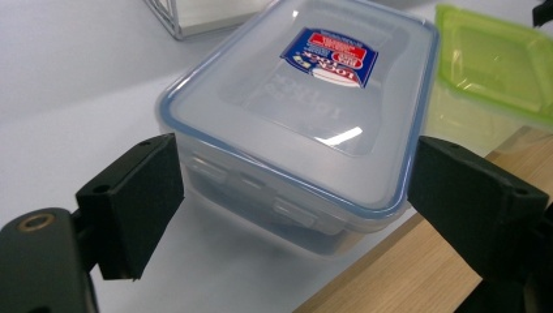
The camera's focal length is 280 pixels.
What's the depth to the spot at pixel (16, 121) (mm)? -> It's 202 mm away.
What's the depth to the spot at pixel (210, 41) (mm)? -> It's 287 mm away.
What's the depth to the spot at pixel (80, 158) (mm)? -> It's 189 mm away.
